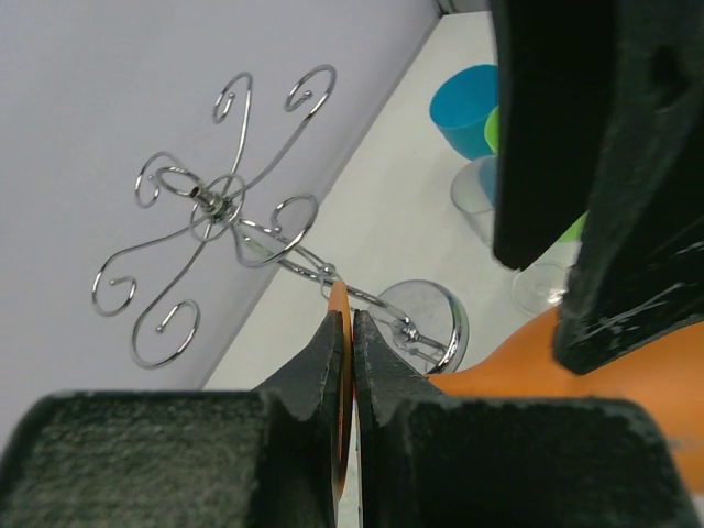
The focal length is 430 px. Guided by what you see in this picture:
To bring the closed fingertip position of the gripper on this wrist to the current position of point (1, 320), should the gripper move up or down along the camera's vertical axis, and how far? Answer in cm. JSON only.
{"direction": "down", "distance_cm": 4.8}

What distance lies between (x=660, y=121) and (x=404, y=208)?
1.930ft

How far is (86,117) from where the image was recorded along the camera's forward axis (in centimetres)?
52.7

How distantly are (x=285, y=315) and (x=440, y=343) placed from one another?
28.6cm

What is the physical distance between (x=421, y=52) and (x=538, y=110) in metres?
0.770

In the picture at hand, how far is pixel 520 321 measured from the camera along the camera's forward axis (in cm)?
48.1

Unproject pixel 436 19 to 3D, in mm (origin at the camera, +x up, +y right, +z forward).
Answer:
(491, 165, 842)

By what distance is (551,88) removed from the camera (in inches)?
4.59

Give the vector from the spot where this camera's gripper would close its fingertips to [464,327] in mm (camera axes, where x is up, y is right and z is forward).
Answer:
(-51, 132, 359)

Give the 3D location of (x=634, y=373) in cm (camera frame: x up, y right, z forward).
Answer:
(-3.3, 8.8, 13.3)

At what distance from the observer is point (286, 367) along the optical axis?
94 mm

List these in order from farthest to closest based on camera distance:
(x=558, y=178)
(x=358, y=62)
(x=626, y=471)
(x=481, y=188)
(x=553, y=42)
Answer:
1. (x=358, y=62)
2. (x=481, y=188)
3. (x=558, y=178)
4. (x=553, y=42)
5. (x=626, y=471)

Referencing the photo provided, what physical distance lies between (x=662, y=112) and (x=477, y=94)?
1.498 ft

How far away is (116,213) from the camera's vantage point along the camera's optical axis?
23.00 inches

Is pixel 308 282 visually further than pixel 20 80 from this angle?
Yes

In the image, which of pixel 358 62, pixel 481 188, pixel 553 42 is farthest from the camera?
pixel 358 62

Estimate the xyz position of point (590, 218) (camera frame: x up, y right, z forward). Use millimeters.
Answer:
(11, 52, 93)

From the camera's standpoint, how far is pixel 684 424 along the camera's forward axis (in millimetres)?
124

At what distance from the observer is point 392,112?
2.510 feet

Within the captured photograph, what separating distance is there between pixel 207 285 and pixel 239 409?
71.5cm

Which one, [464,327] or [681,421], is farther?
[464,327]

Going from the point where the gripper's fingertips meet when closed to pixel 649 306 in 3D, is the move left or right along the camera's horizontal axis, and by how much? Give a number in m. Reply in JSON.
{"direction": "right", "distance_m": 0.070}

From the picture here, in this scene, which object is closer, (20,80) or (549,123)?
(549,123)

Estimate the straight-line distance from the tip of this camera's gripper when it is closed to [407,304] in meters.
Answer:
0.412

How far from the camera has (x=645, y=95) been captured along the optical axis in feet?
0.232

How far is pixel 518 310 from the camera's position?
48.7 centimetres

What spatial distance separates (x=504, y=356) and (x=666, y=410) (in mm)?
50
